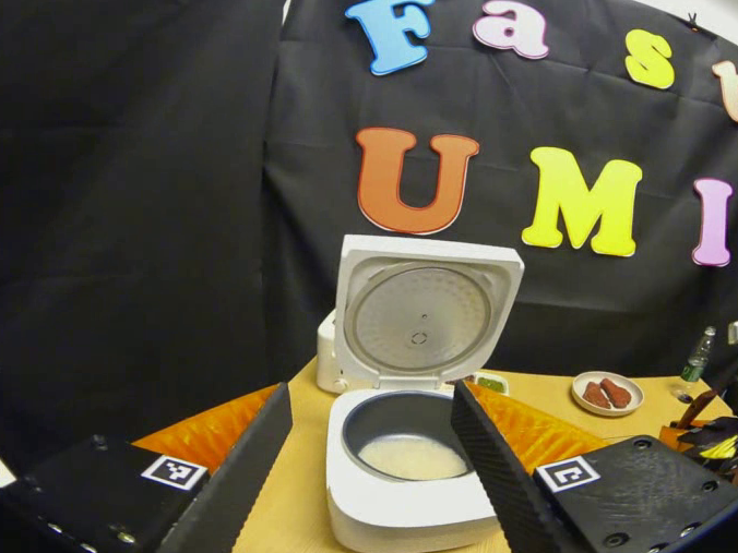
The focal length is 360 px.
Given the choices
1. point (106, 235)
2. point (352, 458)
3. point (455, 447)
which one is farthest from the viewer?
point (106, 235)

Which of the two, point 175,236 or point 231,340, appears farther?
point 231,340

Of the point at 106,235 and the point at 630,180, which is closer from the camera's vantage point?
the point at 106,235

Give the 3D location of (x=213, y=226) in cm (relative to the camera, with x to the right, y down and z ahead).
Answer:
(-37.3, -12.7, 76.5)

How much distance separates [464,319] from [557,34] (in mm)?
914

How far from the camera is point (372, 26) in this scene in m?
0.73

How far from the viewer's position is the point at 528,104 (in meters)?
0.72

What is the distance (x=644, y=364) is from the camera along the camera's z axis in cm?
77.4

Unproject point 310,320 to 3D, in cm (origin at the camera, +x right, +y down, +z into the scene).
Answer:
(-16.5, 14.2, 96.8)

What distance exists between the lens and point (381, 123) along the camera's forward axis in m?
0.81

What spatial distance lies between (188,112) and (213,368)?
2.368ft

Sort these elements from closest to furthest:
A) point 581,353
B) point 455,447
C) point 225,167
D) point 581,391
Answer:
point 455,447
point 581,391
point 225,167
point 581,353

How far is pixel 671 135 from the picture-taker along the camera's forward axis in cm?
60.7

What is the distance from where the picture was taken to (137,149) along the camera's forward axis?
0.55m

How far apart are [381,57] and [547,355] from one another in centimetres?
102.9

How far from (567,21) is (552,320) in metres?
0.97

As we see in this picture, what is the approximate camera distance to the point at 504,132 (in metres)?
0.76

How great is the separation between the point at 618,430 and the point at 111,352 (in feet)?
3.51

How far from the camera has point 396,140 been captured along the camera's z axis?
2.672 feet

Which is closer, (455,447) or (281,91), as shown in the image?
(455,447)

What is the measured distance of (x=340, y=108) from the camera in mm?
814

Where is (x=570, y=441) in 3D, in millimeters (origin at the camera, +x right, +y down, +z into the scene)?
(64, 64, 88)

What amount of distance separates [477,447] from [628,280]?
916 millimetres
